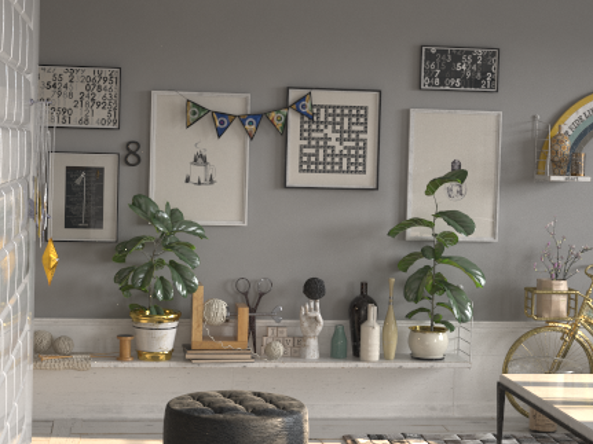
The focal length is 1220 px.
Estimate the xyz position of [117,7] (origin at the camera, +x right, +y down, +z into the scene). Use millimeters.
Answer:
(-1048, -1259, 7111)

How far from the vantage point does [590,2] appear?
7.53 metres

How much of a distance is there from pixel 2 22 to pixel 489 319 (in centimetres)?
578

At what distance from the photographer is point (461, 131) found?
7438 millimetres

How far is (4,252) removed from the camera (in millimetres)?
2343

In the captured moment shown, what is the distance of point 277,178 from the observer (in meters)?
7.31

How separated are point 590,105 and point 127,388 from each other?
3.32 metres

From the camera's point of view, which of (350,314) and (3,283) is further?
(350,314)

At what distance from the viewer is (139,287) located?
7.03 metres

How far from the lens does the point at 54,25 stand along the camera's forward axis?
23.2 ft

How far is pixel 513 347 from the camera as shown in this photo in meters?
7.38

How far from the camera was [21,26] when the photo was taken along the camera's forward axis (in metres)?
2.55

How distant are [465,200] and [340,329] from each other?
1.12 metres

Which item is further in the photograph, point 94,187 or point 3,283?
point 94,187

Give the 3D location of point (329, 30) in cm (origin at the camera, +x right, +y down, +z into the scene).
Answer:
(20, -115, 730)

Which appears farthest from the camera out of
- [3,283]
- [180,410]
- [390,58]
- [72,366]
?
[390,58]

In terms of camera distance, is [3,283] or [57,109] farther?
[57,109]

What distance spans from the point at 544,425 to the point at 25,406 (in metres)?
4.76

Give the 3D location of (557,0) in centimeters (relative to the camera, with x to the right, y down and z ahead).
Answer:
(162, -137, 750)

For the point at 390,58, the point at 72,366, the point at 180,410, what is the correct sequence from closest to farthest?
the point at 180,410 → the point at 72,366 → the point at 390,58

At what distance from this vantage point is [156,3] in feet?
23.4

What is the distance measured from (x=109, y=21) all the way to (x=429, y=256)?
7.62ft

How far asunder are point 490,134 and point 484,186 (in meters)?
0.32
